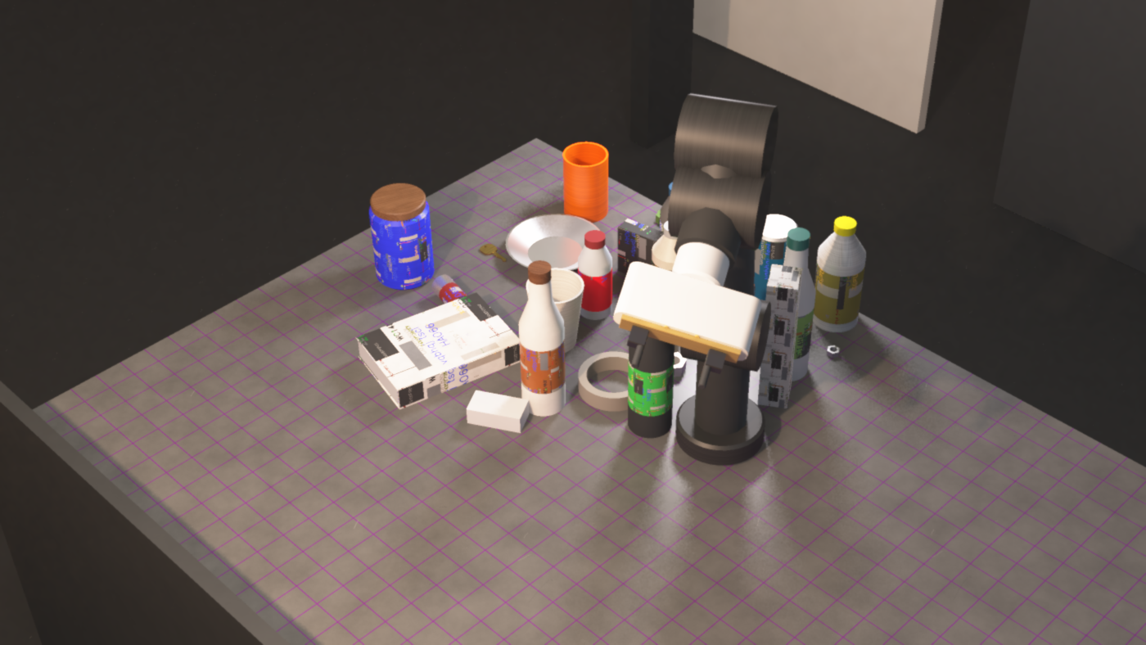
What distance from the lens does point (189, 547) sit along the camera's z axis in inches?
78.32

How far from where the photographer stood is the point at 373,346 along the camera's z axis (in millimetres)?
2233

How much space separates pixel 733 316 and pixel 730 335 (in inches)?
0.89

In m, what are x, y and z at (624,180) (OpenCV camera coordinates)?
(0.122, -0.338, 3.791)

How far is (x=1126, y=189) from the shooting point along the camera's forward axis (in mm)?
3409

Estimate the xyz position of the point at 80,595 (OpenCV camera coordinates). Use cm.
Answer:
(-65.5, 36.3, 211.9)

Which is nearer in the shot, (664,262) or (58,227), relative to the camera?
(664,262)

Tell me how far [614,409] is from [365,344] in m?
0.365

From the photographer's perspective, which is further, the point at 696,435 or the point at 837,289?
the point at 837,289

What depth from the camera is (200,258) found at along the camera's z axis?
11.716ft

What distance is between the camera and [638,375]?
2.069 m

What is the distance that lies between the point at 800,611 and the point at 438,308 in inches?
28.13

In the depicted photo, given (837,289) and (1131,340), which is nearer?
(837,289)

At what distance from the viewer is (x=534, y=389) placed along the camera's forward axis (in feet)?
7.024

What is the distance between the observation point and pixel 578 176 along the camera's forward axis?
2465 mm

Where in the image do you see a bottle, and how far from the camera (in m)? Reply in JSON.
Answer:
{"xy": [542, 345], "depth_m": 2.091}

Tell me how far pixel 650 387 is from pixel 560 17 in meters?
2.527

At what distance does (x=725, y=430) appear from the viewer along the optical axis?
2080 mm
